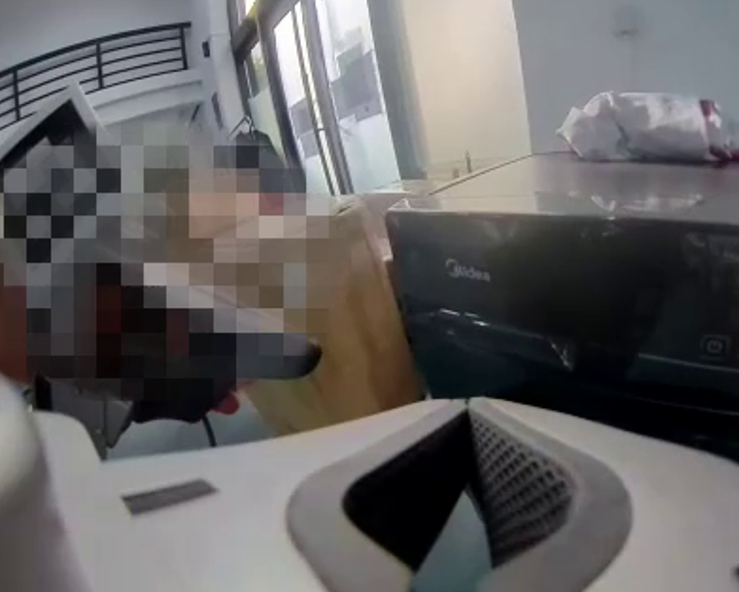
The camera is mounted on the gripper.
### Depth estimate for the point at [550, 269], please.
approximately 16.4 centimetres

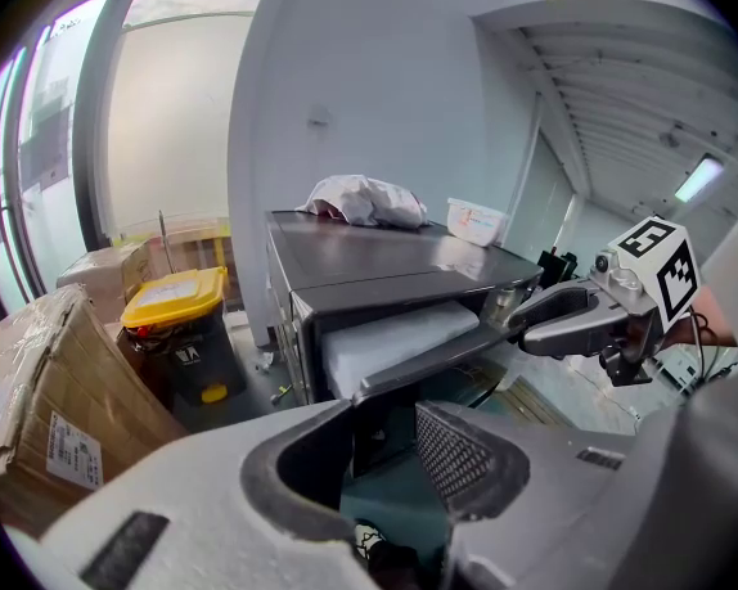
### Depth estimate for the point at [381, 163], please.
approximately 91.3 centimetres

